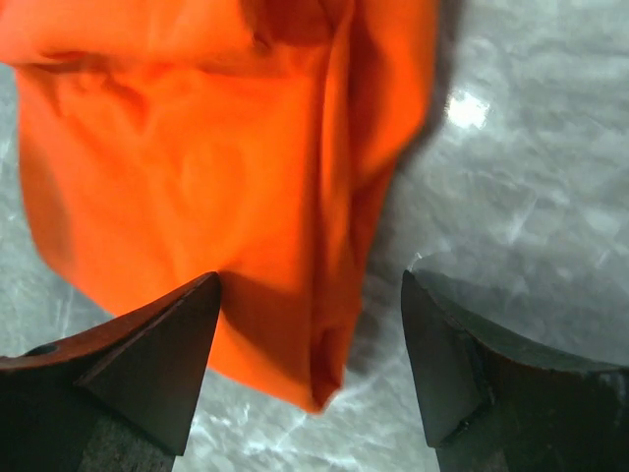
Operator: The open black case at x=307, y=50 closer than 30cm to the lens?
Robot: Not in frame
Operator: Depth reading at the shirt at x=226, y=177 in cm? Leave out the unit.
Robot: 14.3
Operator: Of the two, the spot at x=206, y=390 and the spot at x=428, y=282, which one is farther back?
Robot: spot at x=206, y=390
Operator: distance from the spot at x=282, y=27 to the spot at x=549, y=229 in cm? Leave out the unit.
Robot: 10.2
